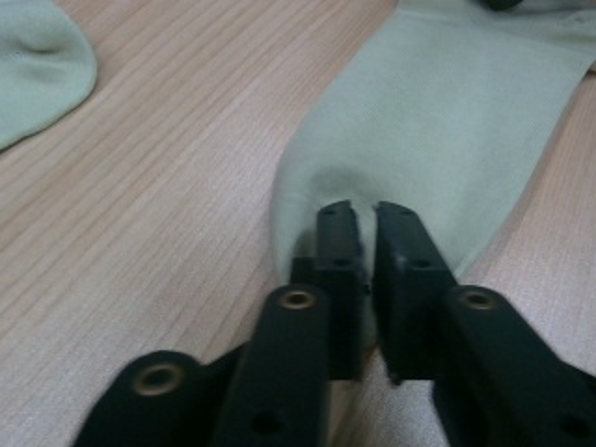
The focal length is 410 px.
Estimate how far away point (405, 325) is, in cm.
7.5
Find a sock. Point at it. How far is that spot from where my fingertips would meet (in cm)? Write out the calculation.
Where the fingertips would meet: pixel (360, 250), depth ≈ 11.4 cm
Sock: pixel (425, 129), depth ≈ 12.7 cm
Ahead = object depth - fingertip depth = 12.7 - 11.4 = 1.3 cm
Right of the fingertips ≈ 2.2 cm
Down from the fingertips ≈ -3.7 cm
Straight-line distance = √(ahead² + right² + down²) = √(1.3² + 2.2² + (-3.7)²) = 4.5 cm
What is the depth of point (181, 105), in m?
0.142
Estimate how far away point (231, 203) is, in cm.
12.3
